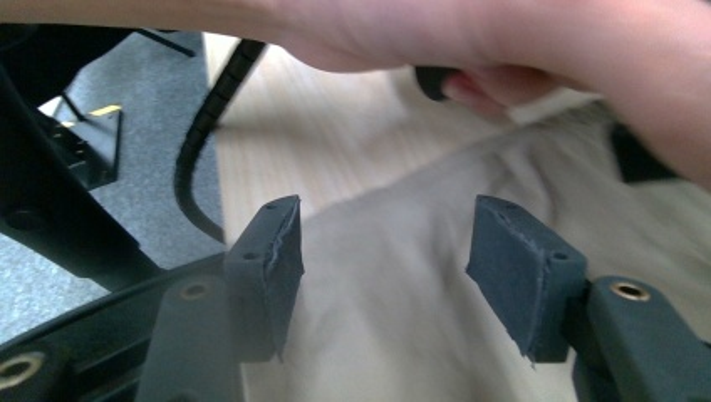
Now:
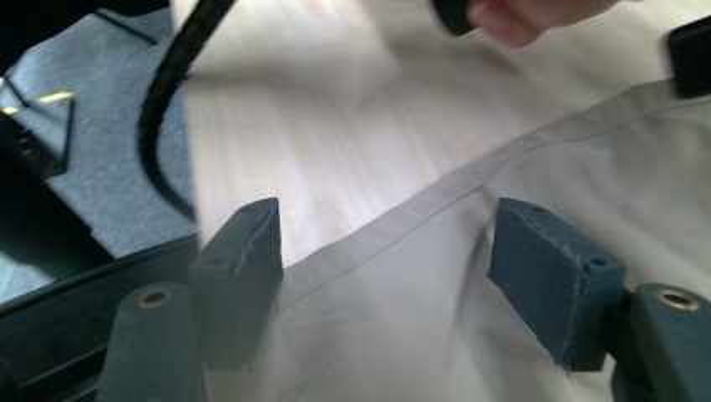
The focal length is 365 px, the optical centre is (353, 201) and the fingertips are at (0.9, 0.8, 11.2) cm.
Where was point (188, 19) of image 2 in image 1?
[221, 74]
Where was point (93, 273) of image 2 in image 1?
[141, 286]
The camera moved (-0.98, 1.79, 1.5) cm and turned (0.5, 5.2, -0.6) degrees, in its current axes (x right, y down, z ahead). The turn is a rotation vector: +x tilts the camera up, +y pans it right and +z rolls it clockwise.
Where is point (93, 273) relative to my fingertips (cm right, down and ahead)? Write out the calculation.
In image 1: (141, 286)
Lens distortion: small
Without the rotation = (141, 286) rotated by (-0.5, -5.2, 0.6) degrees = (93, 292)
Parallax in y = 292 - 273 = 19 px
Pixels from centre = 292 - 201 = 91 px
Depth = (focal length × move down - pixels from centre × move ahead) / parallax = (365 × 1.79 - 91 × 1.5) / 19 = (653.35 - 136.5) / 19 = 516.85 / 19 = 27.2 cm
Right of the camera ≈ -19.7 cm
Down from the camera ≈ 5.4 cm
Offset = (right, down, depth) - fingertips = (-19.7, 5.4, 27.2) - (0.9, 0.8, 11.2) = (-20.6, 4.6, 16.0) cm
Between the fingers? no
